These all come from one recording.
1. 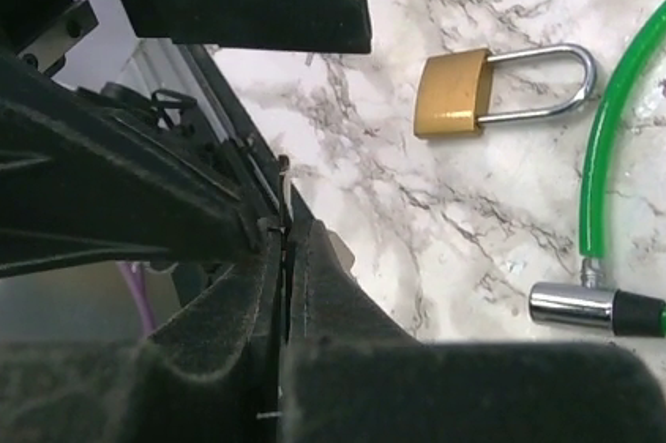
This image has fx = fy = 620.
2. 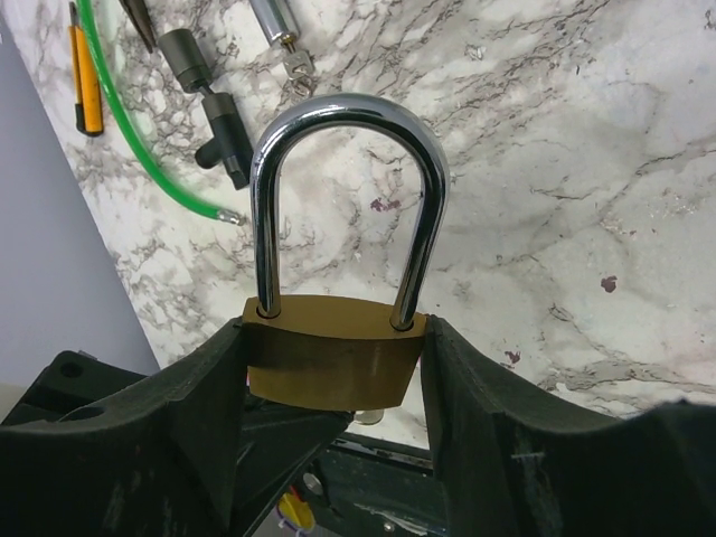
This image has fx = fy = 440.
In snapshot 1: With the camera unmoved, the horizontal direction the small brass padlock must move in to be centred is left.
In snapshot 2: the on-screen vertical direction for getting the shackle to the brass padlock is down
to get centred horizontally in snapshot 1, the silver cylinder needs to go left.
